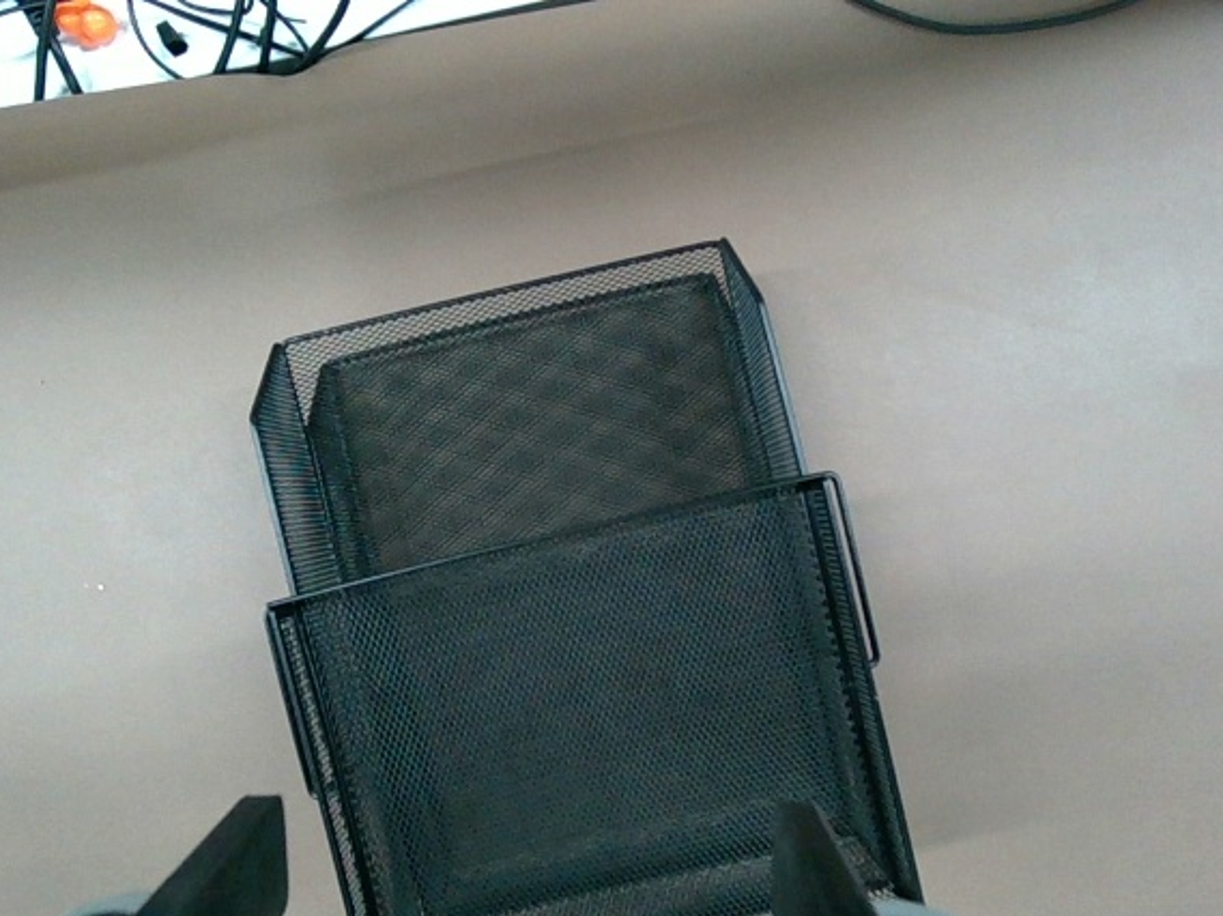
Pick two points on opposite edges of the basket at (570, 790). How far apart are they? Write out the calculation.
Physical size ≈ 25.5 cm
Edge pixels: (328, 823), (874, 695)
Size in the image = √((874 − 328)² + (823 − 695)²) = 561 px
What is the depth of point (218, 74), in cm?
50.8
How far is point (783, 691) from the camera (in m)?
0.489
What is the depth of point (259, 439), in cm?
38.3
